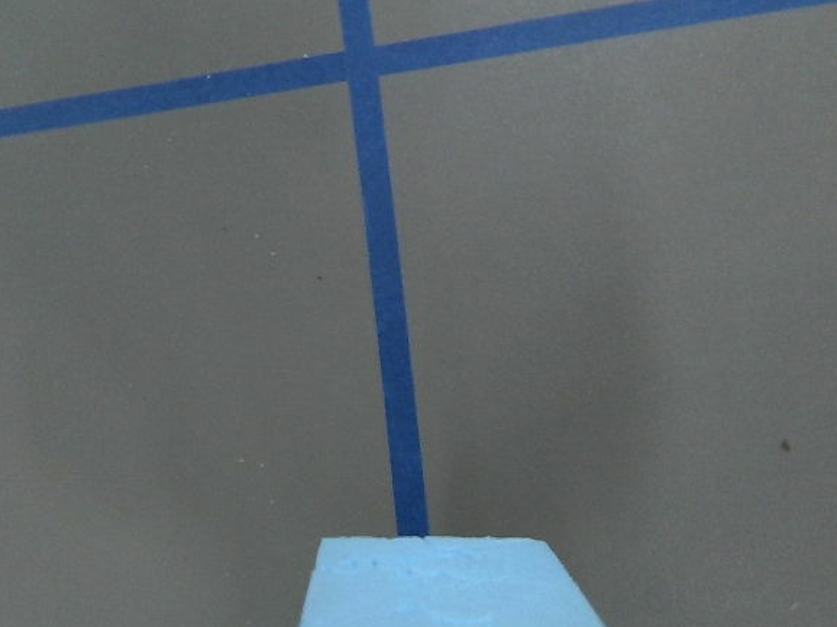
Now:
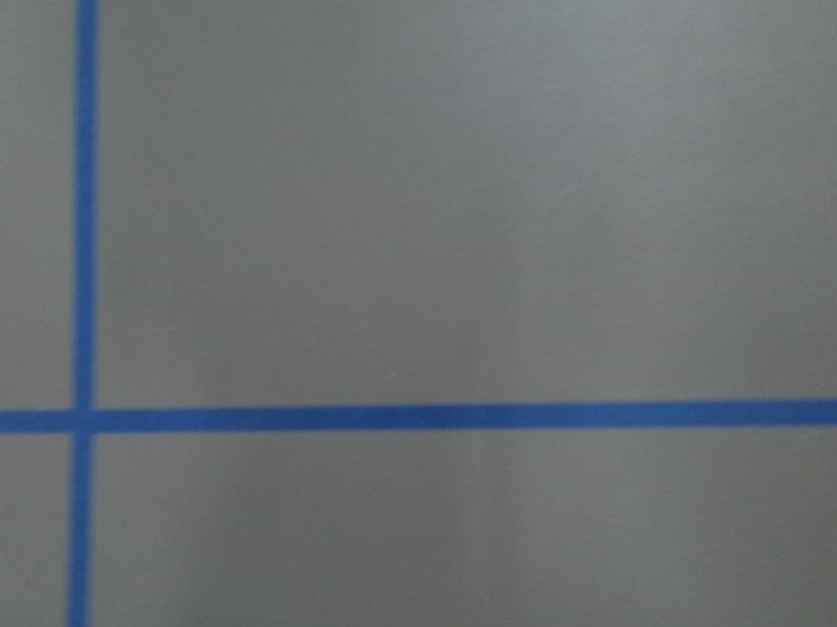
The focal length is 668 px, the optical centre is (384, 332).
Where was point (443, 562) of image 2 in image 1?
out of view
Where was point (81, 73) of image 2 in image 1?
out of view
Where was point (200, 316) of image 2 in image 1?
out of view
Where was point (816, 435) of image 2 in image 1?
out of view
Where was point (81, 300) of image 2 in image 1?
out of view
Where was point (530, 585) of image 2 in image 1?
out of view
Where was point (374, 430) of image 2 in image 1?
[800, 8]
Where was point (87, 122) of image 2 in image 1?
out of view
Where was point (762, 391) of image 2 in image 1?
out of view
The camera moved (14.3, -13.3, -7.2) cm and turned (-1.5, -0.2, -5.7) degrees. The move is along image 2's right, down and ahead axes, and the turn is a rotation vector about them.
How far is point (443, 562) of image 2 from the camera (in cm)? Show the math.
In image 1: out of view, so can't triangulate
Estimated depth ≈ 26.9 cm
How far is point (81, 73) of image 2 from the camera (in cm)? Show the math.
In image 1: out of view, so can't triangulate
Estimated depth ≈ 29.3 cm
